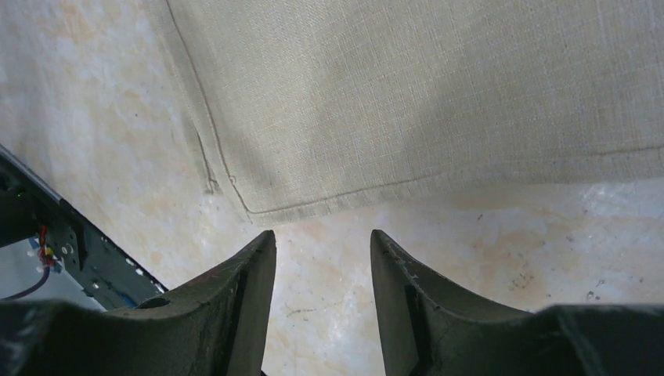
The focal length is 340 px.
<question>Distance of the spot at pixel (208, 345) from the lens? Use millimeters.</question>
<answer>65mm</answer>
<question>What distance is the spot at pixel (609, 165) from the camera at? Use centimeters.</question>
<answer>12.5cm</answer>
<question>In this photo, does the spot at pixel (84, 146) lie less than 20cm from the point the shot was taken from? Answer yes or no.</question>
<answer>no</answer>
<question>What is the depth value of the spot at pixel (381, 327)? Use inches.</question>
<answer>4.7in</answer>
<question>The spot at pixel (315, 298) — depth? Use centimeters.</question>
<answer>23.0cm</answer>
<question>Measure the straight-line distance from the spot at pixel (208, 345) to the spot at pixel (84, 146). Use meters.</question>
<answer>0.344m</answer>
